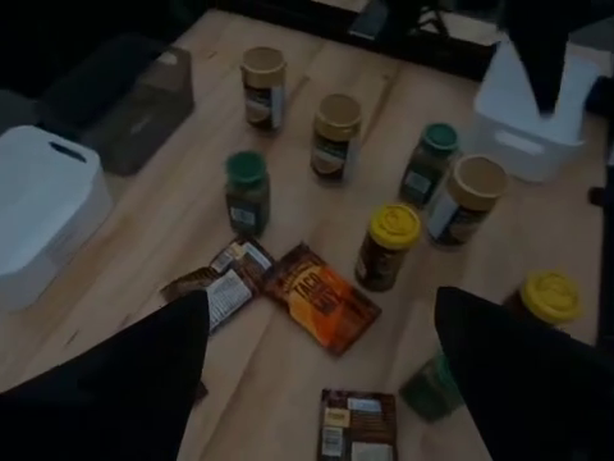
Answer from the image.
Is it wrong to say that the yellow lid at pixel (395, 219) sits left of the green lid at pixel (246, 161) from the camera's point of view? Yes
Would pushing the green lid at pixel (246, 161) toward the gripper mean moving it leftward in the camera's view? No
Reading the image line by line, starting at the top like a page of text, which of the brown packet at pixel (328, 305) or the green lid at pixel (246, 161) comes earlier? The green lid
